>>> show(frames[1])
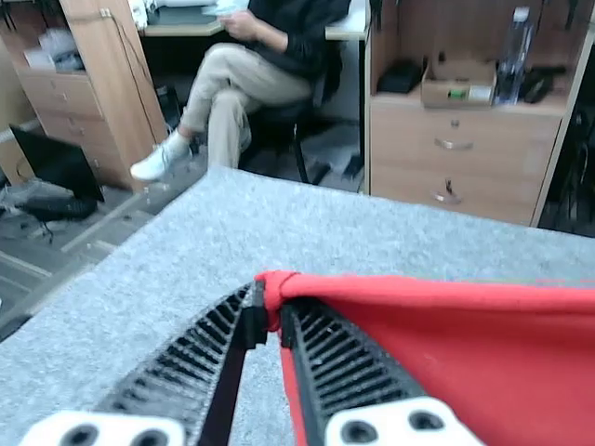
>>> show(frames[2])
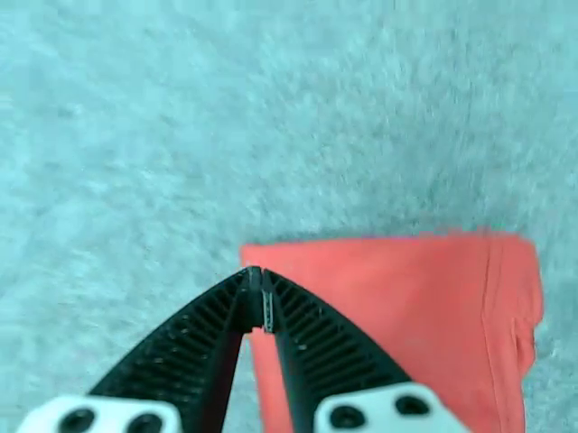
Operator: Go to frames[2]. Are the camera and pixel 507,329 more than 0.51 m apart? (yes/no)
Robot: No.
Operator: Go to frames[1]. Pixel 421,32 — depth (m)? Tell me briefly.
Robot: 1.42 m or so.
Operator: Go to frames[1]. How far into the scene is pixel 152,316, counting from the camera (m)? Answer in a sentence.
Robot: It's 0.60 m away.
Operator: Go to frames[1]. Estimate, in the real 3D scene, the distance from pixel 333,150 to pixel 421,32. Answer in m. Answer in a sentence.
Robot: The distance is about 0.81 m.
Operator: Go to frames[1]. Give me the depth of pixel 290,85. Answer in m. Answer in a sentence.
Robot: The camera is 1.73 m from pixel 290,85.
